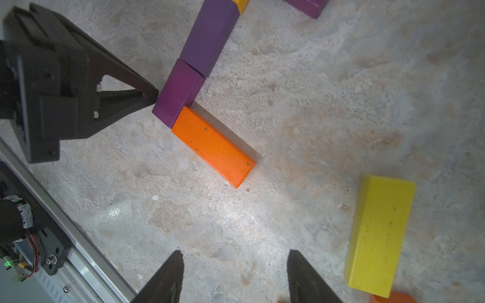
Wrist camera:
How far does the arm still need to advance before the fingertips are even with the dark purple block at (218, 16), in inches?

5.2 inches

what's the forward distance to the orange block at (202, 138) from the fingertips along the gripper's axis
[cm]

10.1 centimetres

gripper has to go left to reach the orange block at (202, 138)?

yes

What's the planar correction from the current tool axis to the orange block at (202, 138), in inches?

1.3 inches left / 1.2 inches up

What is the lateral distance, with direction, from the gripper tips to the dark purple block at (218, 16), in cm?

1.7 centimetres left

